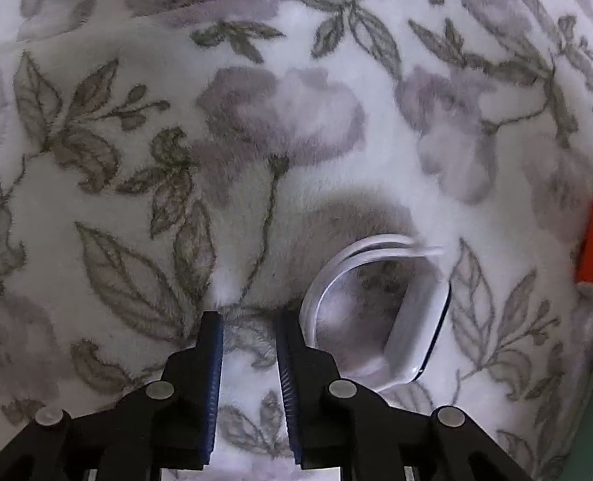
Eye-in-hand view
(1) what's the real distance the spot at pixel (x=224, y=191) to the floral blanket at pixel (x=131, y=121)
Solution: 4.9 cm
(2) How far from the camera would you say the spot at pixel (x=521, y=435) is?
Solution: 14.1 cm
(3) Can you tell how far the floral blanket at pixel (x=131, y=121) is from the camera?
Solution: 12.7 cm
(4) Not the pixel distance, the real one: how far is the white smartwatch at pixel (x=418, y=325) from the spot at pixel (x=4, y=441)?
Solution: 19.4 cm
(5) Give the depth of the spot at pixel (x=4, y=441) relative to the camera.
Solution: 10.9 cm
